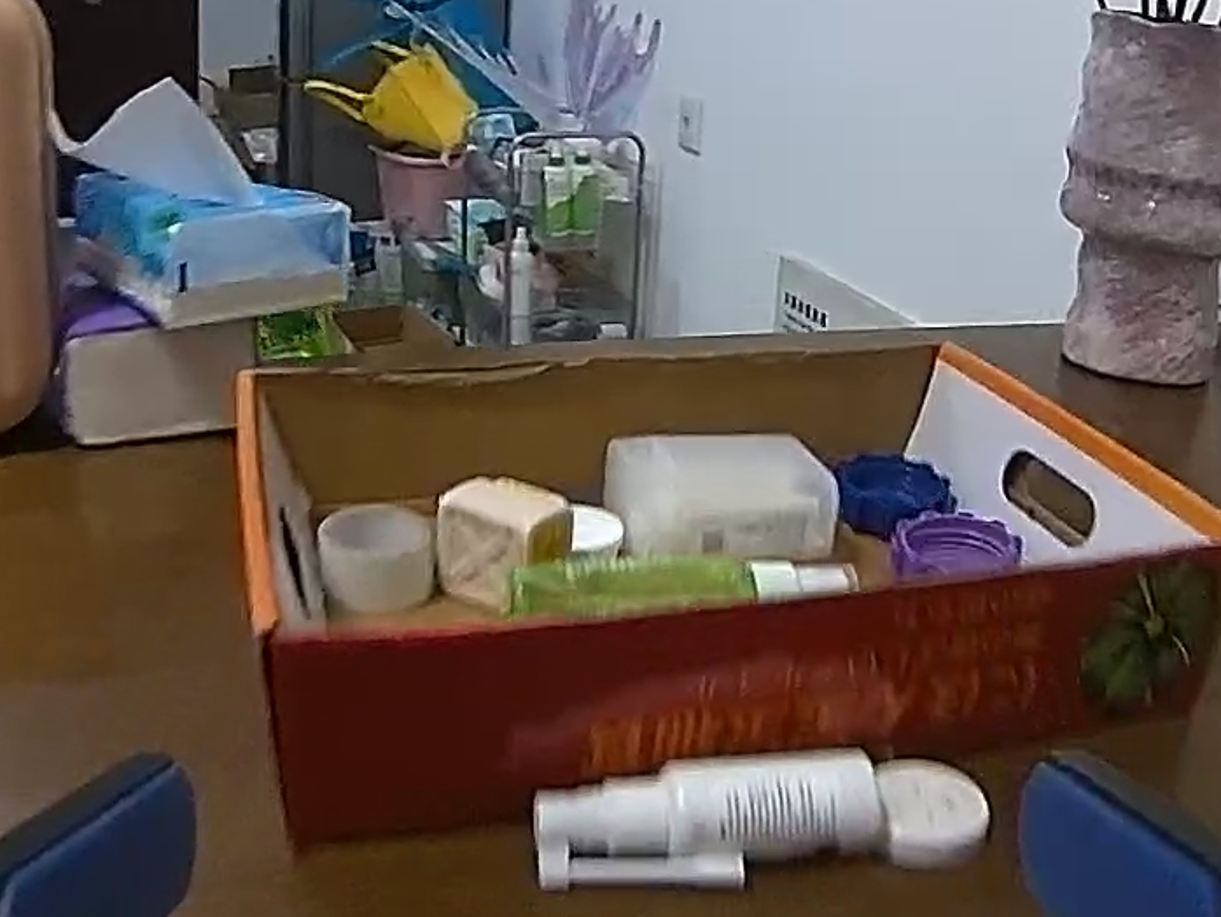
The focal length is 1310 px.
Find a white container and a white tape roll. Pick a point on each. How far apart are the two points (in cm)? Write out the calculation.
White container: pixel (721, 494), depth ≈ 51.7 cm
White tape roll: pixel (376, 559), depth ≈ 47.5 cm
Difference across the image ≈ 13.2 cm
Depth difference = 51.7 − 47.5 = 4.2 cm
Distance = √(difference across the image² + depth difference²) = √(13.2² + 4.2²) = 13.9 cm
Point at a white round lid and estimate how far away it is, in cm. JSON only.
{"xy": [931, 812], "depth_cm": 37.0}
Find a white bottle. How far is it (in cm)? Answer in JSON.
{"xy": [726, 818], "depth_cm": 34.6}
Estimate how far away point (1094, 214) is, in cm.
80.0
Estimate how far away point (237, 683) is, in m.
0.436
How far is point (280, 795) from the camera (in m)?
0.343
